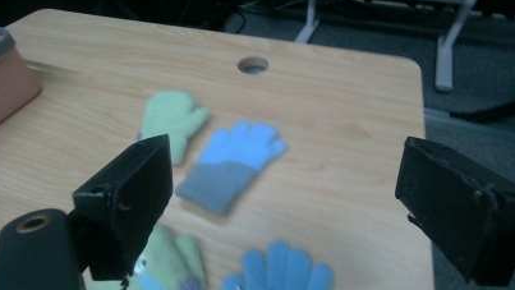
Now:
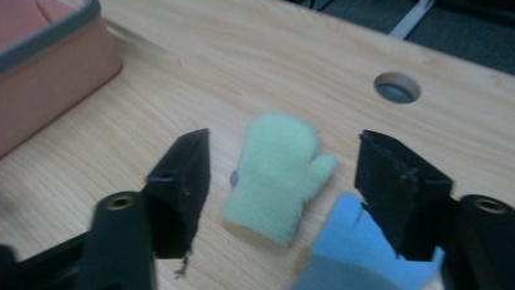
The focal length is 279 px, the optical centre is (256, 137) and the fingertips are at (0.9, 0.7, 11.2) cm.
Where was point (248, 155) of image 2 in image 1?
[147, 120]
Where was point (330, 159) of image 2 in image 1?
[203, 109]
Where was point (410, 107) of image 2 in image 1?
[263, 75]
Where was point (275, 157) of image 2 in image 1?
[165, 116]
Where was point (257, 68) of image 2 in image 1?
[154, 71]
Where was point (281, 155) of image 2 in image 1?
[169, 113]
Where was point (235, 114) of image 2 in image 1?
[139, 102]
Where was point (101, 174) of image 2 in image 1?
[34, 160]
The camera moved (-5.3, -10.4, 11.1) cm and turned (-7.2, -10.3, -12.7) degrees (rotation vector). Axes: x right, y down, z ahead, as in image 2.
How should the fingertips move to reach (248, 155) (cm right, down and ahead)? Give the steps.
Match in image 1: (147, 120)
Lens distortion: small
Without the rotation = (147, 120) rotated by (7.2, 10.3, 12.7) degrees = (210, 69)
Shift in y = 69 - 155 = -86 px
Pixels from centre = 69 - 137 = -68 px
Depth = (focal length * move down - pixels from centre * move ahead) / shift = (279 * (-10.4) - (-68) * 11.1) / (-86) = (-2901.6 - (-754.8)) / (-86) = -2146.8 / (-86) = 25.0 cm
Right of the camera = (x - centre x) * depth / focal length = (248 - 256) * 25.0 / 279 = -0.7 cm
Down from the camera = (y - centre y) * depth / focal length = (155 - 137) * 25.0 / 279 = 1.6 cm
From the fingertips = (right, down, depth) - fingertips = (-0.7, 1.6, 25.0) - (0.9, 0.7, 11.2) = (-1.6, 0.9, 13.8) cm
Would the fingertips close on that exact spot? no
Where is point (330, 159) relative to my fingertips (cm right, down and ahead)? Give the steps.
Match in image 1: (203, 109)
Lens distortion: small
Without the rotation = (203, 109) rotated by (7.2, 10.3, 12.7) degrees = (264, 68)
Shift in y = 68 - 159 = -91 px
Pixels from centre = 68 - 137 = -69 px
Depth = (focal length * move down - pixels from centre * move ahead) / shift = (279 * (-10.4) - (-69) * 11.1) / (-91) = (-2901.6 - (-765.9)) / (-91) = -2135.7 / (-91) = 23.5 cm
Right of the camera = (x - centre x) * depth / focal length = (330 - 256) * 23.5 / 279 = 6.2 cm
Down from the camera = (y - centre y) * depth / focal length = (159 - 137) * 23.5 / 279 = 1.9 cm
From the fingertips = (right, down, depth) - fingertips = (6.2, 1.9, 23.5) - (0.9, 0.7, 11.2) = (5.3, 1.2, 12.3) cm
Would the fingertips close on that exact spot? no
